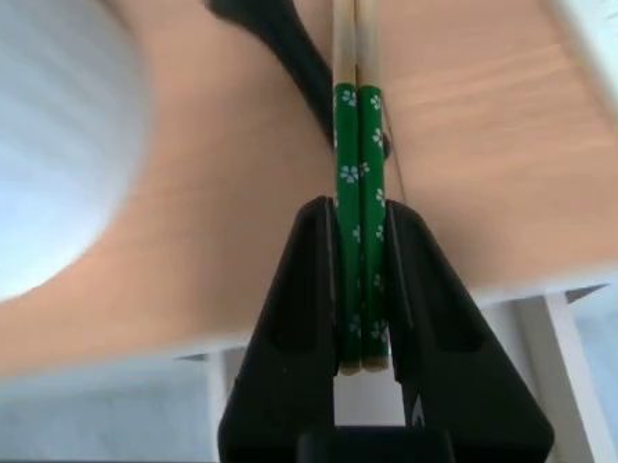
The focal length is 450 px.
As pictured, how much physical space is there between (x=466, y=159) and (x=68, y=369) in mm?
203

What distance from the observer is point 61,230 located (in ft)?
0.746

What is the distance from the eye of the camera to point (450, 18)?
0.204m

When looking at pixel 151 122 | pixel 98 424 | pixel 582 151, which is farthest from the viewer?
pixel 98 424

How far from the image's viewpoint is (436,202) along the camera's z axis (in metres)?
0.185

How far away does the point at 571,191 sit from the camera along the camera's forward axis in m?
0.171

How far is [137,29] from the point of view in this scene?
259mm

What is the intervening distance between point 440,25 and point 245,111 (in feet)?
0.336

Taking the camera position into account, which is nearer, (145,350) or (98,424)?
(145,350)

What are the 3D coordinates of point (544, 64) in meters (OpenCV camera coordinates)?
(0.102, -0.073, 0.190)

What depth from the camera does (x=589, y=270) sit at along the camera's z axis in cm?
16.1

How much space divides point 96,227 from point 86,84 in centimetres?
7.1

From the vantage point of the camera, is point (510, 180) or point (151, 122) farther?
point (151, 122)

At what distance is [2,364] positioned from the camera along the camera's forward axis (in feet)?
0.726

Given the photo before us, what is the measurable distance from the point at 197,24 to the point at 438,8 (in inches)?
5.27

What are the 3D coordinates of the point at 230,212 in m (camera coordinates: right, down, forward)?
(-0.037, -0.009, 0.213)

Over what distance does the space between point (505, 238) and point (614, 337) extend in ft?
2.545

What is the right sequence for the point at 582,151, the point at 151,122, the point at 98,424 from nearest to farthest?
1. the point at 582,151
2. the point at 151,122
3. the point at 98,424

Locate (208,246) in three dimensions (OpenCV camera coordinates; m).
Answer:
(-0.047, 0.007, 0.210)

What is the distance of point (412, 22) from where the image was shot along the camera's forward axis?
0.686 feet

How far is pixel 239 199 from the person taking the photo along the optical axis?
0.214 meters

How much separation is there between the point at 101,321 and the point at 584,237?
20.9cm
